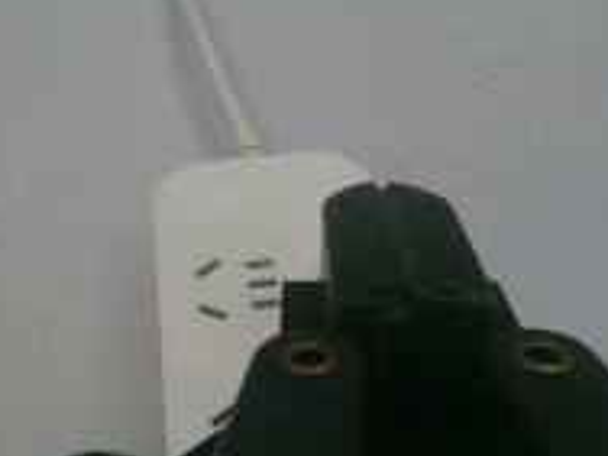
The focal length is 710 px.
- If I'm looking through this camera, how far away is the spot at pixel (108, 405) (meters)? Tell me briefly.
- Relative to the camera, the spot at pixel (108, 405) sits at a depth of 0.200 m.
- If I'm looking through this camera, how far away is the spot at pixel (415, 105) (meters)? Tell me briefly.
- Relative to the camera, the spot at pixel (415, 105) sits at a depth of 0.280 m.
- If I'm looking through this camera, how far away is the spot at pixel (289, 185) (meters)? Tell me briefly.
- Relative to the camera, the spot at pixel (289, 185) sits at a depth of 0.210 m.
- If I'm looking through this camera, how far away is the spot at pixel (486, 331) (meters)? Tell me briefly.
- Relative to the camera, the spot at pixel (486, 331) sits at a depth of 0.077 m.
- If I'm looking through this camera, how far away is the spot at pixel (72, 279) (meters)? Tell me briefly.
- Relative to the camera, the spot at pixel (72, 279) sits at a depth of 0.222 m.
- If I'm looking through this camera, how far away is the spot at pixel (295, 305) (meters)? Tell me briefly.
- Relative to the camera, the spot at pixel (295, 305) sits at a depth of 0.090 m.
